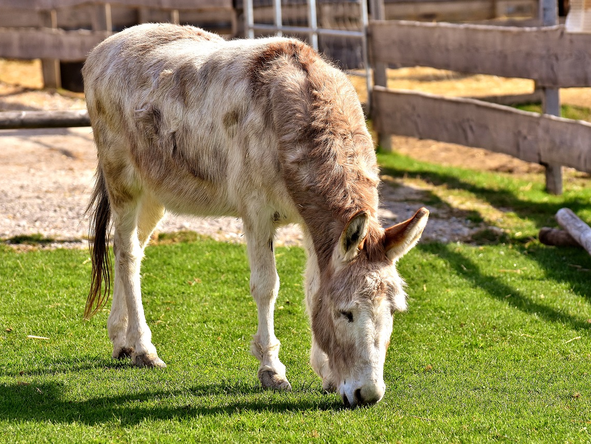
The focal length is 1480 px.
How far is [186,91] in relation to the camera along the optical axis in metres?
9.39

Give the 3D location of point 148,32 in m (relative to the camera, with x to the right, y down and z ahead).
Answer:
(-1.06, -1.36, 10.66)

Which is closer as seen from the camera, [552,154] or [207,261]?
[207,261]

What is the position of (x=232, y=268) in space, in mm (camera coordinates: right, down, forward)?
(-583, 425, 13628)

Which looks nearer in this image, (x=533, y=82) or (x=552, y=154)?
(x=552, y=154)

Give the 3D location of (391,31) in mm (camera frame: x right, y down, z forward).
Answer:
(1396, -2776, 21618)

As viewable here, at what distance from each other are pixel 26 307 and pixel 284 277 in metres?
2.58

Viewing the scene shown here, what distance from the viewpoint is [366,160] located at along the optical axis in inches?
324

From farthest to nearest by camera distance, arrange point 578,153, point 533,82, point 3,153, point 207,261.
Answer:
point 533,82, point 3,153, point 578,153, point 207,261

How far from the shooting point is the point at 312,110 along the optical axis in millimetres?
8226

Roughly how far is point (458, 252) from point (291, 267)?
184 cm

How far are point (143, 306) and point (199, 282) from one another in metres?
0.93

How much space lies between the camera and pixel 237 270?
44.5 ft

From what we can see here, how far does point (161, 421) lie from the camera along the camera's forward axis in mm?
7836

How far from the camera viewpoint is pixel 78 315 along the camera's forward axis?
1170 centimetres

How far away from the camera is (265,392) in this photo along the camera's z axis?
8579 millimetres

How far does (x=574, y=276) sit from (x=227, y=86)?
18.5 ft

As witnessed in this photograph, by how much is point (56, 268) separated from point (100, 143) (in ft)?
10.5

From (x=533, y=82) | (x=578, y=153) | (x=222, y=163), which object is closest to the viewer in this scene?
(x=222, y=163)

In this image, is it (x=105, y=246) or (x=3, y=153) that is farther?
(x=3, y=153)

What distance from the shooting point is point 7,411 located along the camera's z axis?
26.7 feet

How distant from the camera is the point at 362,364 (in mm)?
7225

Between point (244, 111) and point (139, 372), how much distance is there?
75.9 inches
